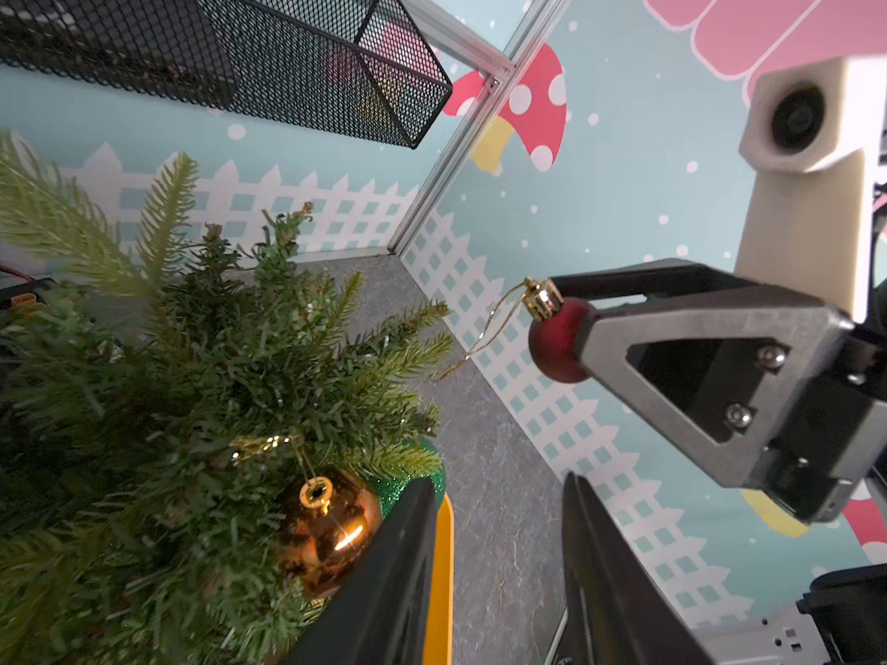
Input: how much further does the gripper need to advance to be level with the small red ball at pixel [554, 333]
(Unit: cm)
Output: Close to 4.4 centimetres.
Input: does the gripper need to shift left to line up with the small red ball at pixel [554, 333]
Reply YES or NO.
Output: NO
